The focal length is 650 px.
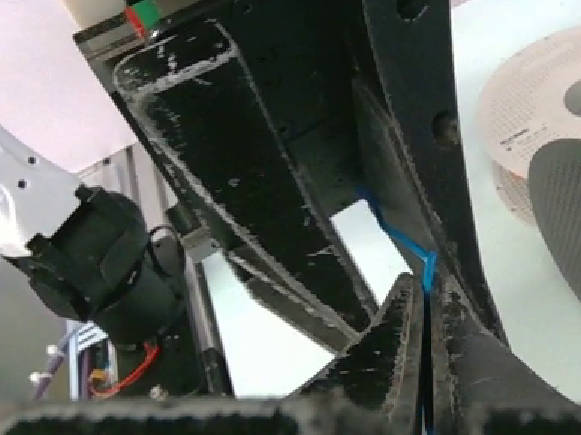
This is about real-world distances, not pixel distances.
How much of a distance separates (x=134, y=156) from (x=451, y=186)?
28.24 inches

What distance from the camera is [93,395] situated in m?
0.59

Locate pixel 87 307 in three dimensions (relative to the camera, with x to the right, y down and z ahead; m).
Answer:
(-0.146, 0.067, 0.523)

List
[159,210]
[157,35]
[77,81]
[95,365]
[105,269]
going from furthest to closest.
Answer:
[77,81]
[159,210]
[95,365]
[105,269]
[157,35]

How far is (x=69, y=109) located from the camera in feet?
2.67

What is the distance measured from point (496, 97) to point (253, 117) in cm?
42.8

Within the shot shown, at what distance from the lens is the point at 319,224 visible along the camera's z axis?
0.487ft

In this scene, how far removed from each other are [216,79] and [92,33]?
27 mm

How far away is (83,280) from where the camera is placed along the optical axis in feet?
1.67

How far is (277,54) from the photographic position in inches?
5.63

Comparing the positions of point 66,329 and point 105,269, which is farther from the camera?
point 66,329

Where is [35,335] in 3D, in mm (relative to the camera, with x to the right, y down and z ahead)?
(-236, 112, 677)

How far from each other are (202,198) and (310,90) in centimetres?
3.9

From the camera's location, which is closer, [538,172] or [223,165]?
[223,165]

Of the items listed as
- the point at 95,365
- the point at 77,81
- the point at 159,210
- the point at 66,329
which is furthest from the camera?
the point at 77,81

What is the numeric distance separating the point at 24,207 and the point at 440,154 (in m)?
0.39

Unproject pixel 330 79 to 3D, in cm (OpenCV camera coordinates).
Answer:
(1.0, -3.3, 15.7)

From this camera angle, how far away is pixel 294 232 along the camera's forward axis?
0.483 feet

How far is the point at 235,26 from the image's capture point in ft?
0.43

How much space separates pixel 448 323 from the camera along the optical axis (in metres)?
0.10

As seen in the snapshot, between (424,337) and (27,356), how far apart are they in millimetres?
624

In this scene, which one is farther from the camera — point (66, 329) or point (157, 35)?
point (66, 329)

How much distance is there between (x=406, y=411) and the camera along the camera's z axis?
7.1 cm
